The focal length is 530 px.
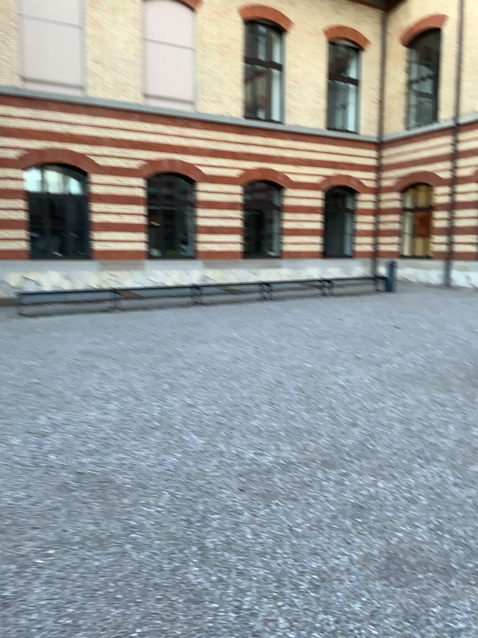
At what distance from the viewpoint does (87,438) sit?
411cm

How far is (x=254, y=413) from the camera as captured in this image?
473 cm

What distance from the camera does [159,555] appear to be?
260cm

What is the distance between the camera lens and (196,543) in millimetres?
2703

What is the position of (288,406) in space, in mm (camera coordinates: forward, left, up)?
(4922, -476, -881)

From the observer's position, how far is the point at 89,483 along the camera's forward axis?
337 cm

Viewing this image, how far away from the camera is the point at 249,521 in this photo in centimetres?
292

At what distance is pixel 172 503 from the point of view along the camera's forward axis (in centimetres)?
312

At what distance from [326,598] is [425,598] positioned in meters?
0.44

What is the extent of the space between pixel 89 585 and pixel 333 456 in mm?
1985

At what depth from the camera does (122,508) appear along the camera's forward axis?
306cm

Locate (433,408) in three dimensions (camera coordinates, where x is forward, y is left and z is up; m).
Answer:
(4.81, -1.79, -0.88)

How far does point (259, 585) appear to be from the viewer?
2.40m

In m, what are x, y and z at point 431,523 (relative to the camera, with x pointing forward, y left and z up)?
(2.92, -1.07, -1.17)

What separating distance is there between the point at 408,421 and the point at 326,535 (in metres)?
2.01

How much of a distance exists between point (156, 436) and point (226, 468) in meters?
0.82
